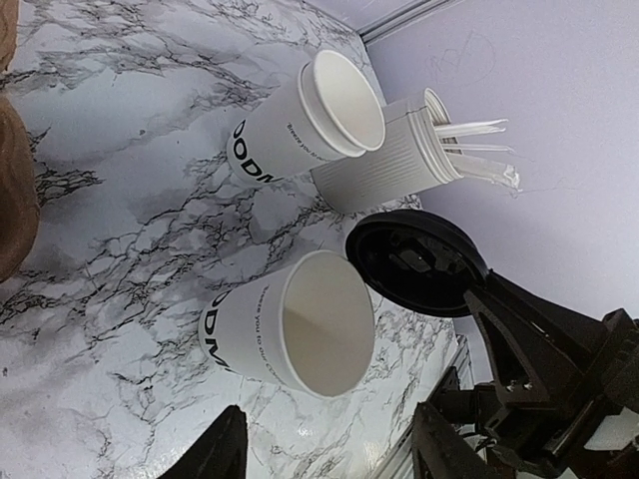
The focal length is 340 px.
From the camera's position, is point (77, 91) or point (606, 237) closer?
point (77, 91)

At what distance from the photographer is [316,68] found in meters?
0.211

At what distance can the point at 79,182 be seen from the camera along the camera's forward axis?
0.188m

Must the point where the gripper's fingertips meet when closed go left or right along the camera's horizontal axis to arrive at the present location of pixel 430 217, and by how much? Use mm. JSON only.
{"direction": "right", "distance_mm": 53}

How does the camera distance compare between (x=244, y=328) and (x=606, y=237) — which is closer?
(x=244, y=328)

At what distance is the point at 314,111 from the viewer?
21.9cm

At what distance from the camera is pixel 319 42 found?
48.4 centimetres

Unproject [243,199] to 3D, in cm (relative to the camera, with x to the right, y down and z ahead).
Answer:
(-7.6, -4.3, 30.3)

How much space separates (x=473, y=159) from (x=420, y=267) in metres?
0.147

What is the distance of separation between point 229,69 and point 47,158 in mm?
216

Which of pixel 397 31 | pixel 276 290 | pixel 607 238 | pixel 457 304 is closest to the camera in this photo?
pixel 276 290

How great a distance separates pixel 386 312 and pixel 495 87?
496mm

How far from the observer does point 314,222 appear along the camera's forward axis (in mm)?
373

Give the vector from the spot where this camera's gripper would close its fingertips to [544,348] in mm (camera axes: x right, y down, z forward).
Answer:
(106, -3, 43)

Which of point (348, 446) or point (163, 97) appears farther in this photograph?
point (348, 446)

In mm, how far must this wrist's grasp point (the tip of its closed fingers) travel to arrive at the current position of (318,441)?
254

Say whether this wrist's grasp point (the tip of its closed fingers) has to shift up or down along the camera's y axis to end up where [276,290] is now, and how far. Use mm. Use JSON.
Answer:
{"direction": "up", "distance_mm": 30}

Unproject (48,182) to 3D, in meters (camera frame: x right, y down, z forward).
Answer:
(-0.185, -0.043, 0.170)

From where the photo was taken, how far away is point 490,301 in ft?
0.530

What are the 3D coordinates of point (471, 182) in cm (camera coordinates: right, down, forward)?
(29.9, -13.1, 63.8)

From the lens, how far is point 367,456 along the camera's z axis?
1.161 ft

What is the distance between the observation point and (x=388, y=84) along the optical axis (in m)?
0.698

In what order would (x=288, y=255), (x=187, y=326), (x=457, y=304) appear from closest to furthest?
(x=457, y=304)
(x=187, y=326)
(x=288, y=255)

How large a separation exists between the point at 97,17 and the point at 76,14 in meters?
0.021

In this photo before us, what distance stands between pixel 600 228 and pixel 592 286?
0.387 ft

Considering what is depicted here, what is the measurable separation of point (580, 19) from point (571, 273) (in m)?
0.511

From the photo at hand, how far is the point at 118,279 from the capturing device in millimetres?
199
